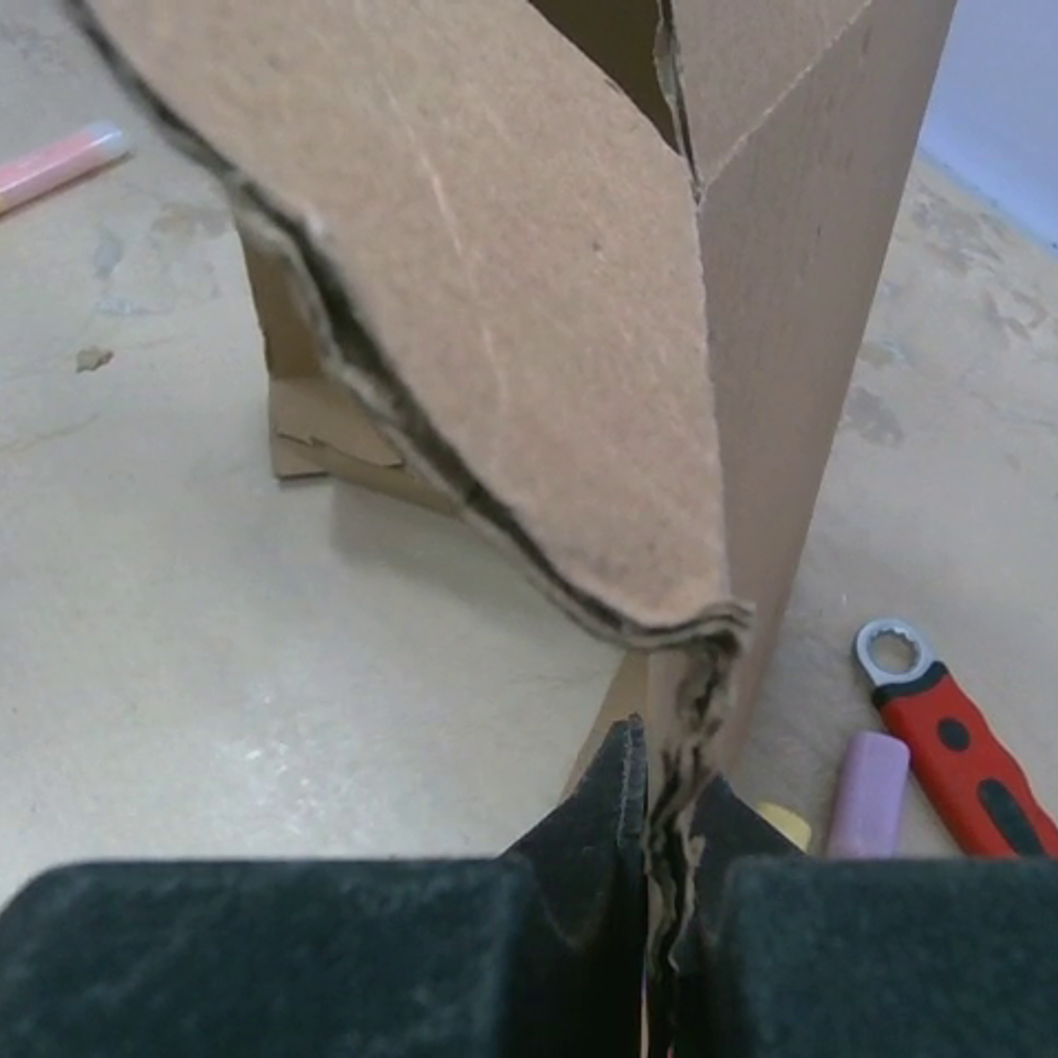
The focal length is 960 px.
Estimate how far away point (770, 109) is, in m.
0.092
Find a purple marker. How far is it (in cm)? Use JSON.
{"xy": [867, 814], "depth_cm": 34.5}
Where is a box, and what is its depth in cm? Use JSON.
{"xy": [569, 188], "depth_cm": 6.6}
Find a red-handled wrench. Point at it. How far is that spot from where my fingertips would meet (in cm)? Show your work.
Where the fingertips would meet: pixel (656, 712), depth ≈ 14.8 cm
Red-handled wrench: pixel (970, 776), depth ≈ 35.6 cm
Forward = object depth − fingertip depth = 35.6 − 14.8 = 20.8 cm
Right of the fingertips ≈ 11.4 cm
Down from the fingertips ≈ 6.1 cm
Distance = √(forward² + right² + down²) = √(20.8² + 11.4² + 6.1²) = 24.5 cm
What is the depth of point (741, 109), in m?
0.088
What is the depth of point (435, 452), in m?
0.056
